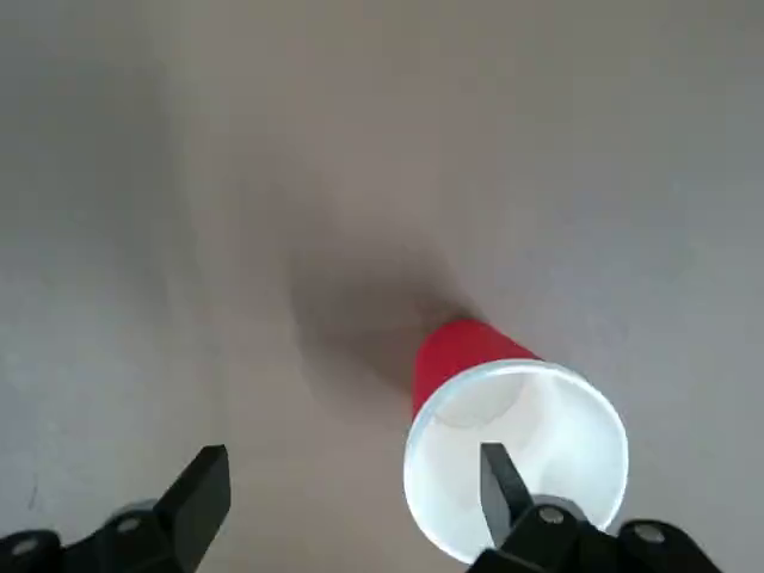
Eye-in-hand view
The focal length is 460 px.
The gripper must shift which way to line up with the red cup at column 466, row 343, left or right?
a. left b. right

b. right

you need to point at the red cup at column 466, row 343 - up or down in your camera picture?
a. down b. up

b. up

